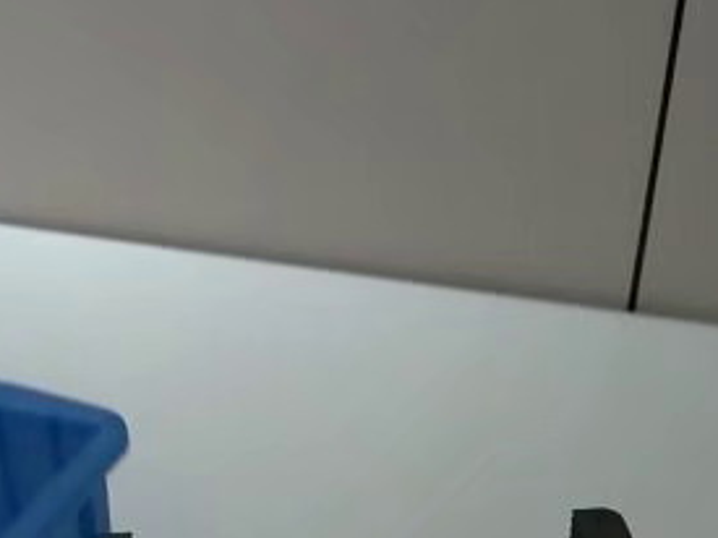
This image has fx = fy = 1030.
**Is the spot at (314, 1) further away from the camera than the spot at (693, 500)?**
yep

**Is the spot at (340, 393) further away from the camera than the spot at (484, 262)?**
nope

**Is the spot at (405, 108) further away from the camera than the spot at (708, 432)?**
yep

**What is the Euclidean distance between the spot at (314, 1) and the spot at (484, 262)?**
6.6 inches

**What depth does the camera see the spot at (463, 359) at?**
20.2 inches

